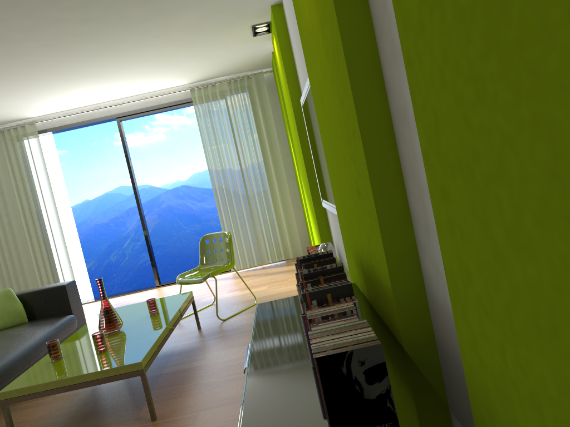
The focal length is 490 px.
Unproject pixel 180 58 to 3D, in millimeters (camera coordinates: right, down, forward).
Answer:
(-1122, -1667, 5308)

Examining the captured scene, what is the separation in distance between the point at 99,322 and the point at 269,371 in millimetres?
2263

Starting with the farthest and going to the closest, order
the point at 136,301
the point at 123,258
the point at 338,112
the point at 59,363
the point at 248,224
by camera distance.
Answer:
the point at 123,258
the point at 248,224
the point at 136,301
the point at 59,363
the point at 338,112

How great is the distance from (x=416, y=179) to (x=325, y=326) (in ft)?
1.56

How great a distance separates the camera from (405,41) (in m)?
0.88

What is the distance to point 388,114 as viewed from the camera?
4.87ft

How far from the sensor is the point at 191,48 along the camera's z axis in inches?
198

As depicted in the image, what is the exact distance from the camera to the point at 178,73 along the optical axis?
590cm

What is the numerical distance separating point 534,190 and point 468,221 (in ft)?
0.71

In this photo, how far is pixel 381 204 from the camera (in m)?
1.50

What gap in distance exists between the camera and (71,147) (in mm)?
12220

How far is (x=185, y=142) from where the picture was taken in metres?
12.9

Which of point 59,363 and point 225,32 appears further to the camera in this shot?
point 225,32

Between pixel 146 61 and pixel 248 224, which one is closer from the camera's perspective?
pixel 146 61

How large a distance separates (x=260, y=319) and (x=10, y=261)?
231 inches

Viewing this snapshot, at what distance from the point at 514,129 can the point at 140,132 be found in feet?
42.7

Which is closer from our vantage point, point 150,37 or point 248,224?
point 150,37

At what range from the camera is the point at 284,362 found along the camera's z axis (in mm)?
1629

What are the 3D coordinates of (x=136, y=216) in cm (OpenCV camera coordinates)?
(-387, 7, 1282)

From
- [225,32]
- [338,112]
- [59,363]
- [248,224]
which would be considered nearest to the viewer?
[338,112]

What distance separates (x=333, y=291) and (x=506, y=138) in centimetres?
102

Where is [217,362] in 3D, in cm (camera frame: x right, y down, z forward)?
(-47, 104, 345)

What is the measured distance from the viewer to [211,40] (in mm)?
4915
